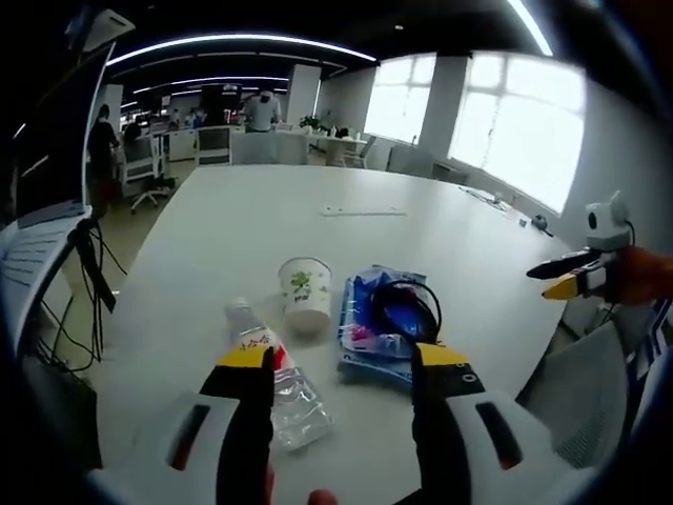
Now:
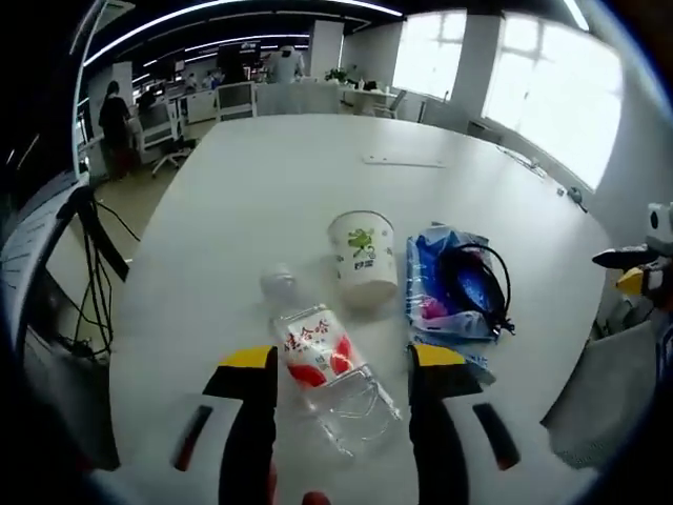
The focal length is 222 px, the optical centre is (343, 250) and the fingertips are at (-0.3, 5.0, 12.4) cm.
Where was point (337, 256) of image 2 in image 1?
[283, 292]
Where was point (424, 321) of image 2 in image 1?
[352, 343]
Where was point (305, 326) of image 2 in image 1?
[252, 339]
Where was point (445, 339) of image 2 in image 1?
[371, 358]
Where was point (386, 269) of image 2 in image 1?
[319, 302]
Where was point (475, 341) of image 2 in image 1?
[403, 360]
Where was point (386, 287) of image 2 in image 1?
[319, 316]
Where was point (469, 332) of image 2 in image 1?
[395, 353]
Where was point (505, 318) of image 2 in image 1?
[436, 340]
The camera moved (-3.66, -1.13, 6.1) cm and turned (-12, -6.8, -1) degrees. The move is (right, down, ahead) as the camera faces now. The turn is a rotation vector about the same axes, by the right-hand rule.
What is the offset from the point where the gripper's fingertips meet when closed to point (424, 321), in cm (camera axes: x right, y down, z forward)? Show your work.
Same point in image 1: (352, 343)
Lens distortion: too large to triangulate
Depth by eye ≈ 18.8 cm
Right of the camera ≈ 7.4 cm
Down from the camera ≈ 6.5 cm
From the fingertips = (right, down, depth) - fingertips = (7.4, 6.5, 18.8) - (-0.3, 5.0, 12.4) = (7.7, 1.5, 6.4) cm
Between the fingers? no
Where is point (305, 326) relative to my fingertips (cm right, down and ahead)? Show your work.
Same point in image 1: (252, 339)
Lens distortion: too large to triangulate
Depth by eye ≈ 14.3 cm
Right of the camera ≈ -2.6 cm
Down from the camera ≈ 5.1 cm
From the fingertips = (right, down, depth) - fingertips = (-2.6, 5.1, 14.3) - (-0.3, 5.0, 12.4) = (-2.3, 0.1, 1.9) cm
Between the fingers? no
